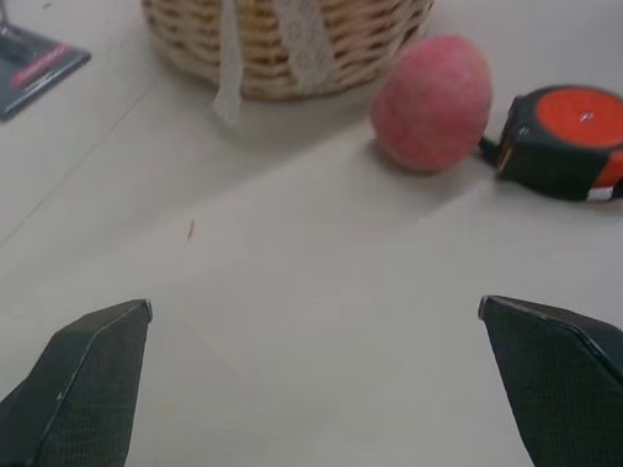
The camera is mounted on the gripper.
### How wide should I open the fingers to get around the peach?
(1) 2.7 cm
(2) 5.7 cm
2

